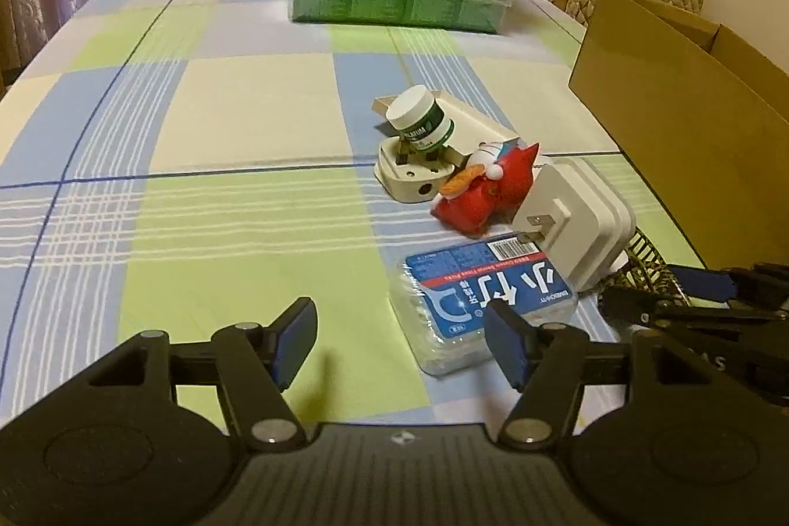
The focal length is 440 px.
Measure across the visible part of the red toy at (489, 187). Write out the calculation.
Real size ≈ 7.2 cm
Edges: (451, 226), (531, 146)
Size in the image = √((531 − 451)² + (226 − 146)²) = 113 px
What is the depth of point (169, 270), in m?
0.213
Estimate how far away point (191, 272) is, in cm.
21.6
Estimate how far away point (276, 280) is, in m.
0.222
